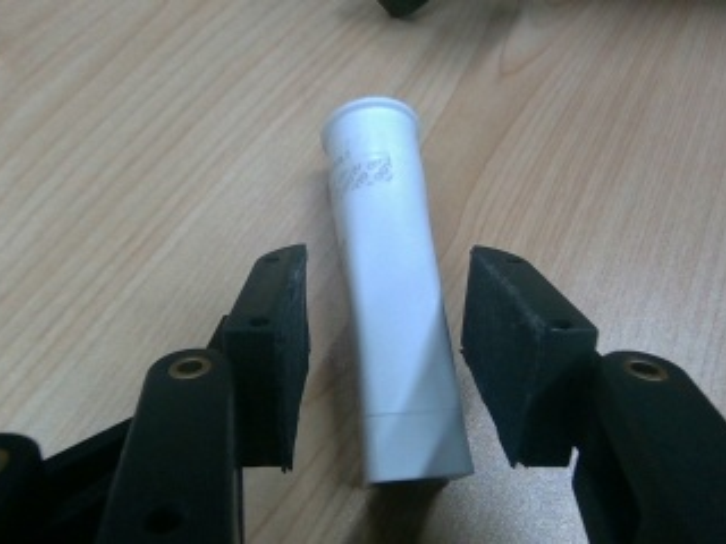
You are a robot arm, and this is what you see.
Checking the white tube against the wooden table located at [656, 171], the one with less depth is the white tube.
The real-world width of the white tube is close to 0.7in.
